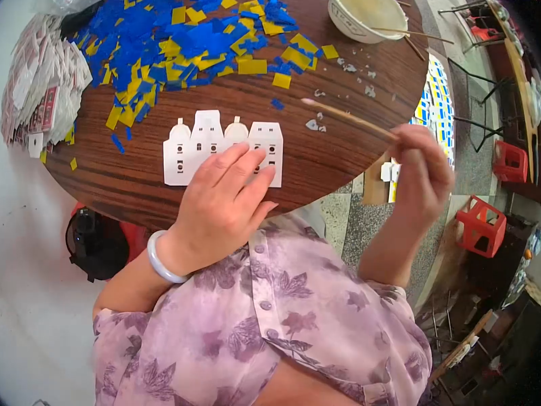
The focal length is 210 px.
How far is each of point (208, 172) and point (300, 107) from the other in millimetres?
139

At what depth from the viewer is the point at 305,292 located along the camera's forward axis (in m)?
0.234

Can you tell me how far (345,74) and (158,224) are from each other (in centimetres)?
34.1

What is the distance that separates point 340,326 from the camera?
0.188 metres

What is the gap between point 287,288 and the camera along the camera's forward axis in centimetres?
24.1

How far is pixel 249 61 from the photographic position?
8.68 inches

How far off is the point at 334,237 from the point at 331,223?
0.089m

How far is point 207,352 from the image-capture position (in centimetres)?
15.1

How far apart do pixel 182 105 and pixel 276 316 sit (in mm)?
278

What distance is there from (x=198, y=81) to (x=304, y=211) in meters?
0.306

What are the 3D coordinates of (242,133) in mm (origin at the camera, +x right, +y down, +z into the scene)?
(-34, -85, 245)

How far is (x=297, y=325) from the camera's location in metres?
0.194

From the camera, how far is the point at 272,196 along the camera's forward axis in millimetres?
267

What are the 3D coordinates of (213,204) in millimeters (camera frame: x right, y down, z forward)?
(-54, 2, 196)

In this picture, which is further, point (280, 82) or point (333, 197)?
point (333, 197)

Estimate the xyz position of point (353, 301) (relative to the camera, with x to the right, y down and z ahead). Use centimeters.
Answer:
(10.1, 11.6, 21.5)

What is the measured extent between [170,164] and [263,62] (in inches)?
7.14

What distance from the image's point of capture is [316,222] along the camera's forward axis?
44.4cm

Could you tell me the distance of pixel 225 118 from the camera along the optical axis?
238mm
